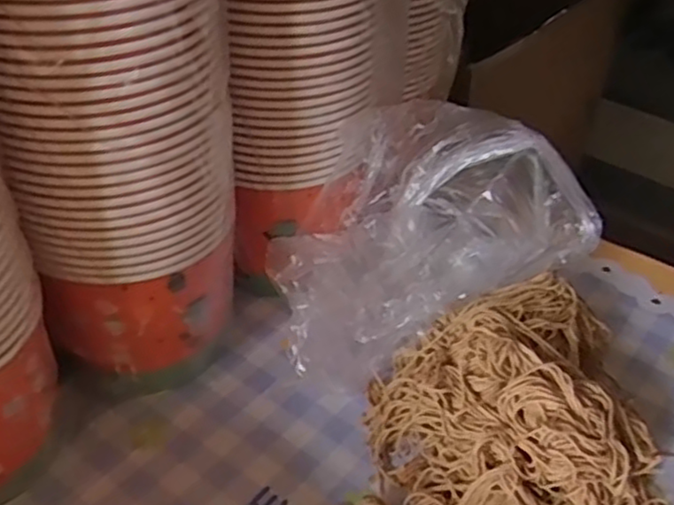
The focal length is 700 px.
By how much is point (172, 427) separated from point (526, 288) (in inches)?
12.14

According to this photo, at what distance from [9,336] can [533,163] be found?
403mm

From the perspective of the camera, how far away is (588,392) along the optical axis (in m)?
0.487

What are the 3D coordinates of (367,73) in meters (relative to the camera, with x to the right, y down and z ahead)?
(0.025, -0.140, 0.556)

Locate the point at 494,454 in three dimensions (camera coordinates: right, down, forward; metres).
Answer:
(0.108, 0.139, 0.470)

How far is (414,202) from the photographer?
1.934 ft

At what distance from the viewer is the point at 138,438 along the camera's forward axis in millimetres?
536

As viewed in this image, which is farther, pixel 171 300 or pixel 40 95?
pixel 171 300

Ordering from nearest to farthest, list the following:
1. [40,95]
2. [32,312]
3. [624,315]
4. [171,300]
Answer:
[40,95] < [32,312] < [171,300] < [624,315]

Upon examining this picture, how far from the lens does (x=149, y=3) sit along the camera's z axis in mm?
377

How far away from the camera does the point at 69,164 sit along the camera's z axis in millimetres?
414

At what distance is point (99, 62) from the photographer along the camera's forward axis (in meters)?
0.385

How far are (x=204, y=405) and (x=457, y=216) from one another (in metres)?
0.262

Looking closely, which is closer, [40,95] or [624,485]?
[40,95]

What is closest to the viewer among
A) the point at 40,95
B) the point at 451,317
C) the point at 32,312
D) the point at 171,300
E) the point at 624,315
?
the point at 40,95

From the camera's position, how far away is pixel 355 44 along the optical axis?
52.8 centimetres

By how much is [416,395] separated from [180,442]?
18.6 centimetres

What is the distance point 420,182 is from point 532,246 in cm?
10.9

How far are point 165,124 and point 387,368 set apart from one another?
0.276 meters

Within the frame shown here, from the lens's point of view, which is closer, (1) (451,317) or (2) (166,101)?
(2) (166,101)

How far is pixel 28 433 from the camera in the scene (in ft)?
1.562

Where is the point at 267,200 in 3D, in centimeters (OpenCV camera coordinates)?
(-5.7, -4.2, 58.0)

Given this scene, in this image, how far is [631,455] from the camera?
484 mm
